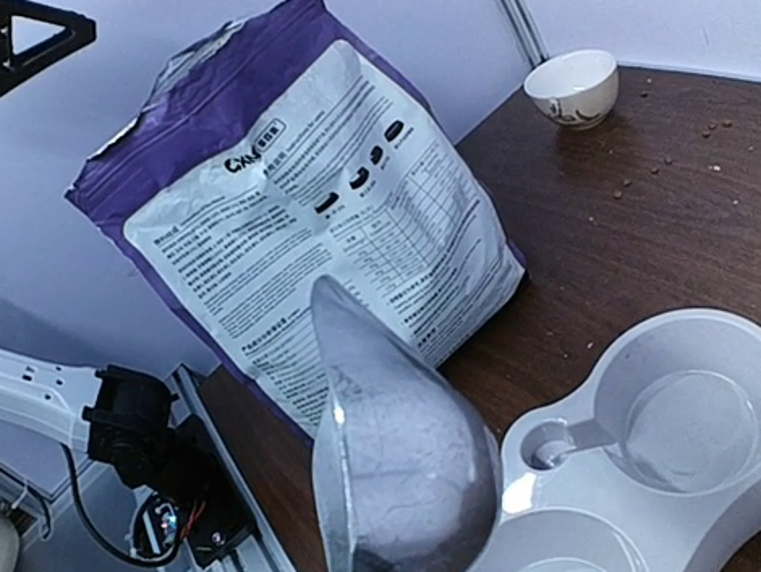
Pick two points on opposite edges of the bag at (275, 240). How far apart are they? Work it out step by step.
Actual size ≈ 22.5 cm
Endpoints: (188, 323), (423, 102)
Size in pixels = √((423 − 188)² + (323 − 102)²) = 323 px
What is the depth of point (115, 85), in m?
0.555
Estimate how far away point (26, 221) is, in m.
0.562
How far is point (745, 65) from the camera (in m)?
0.491
